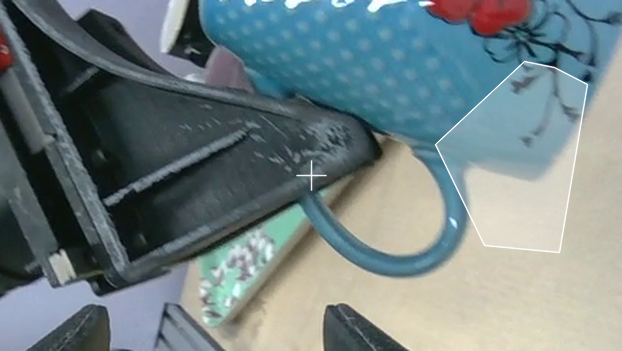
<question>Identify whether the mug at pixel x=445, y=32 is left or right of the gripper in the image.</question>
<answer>Right.</answer>
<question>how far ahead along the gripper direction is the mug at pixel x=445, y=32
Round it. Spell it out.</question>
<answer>Five centimetres.</answer>
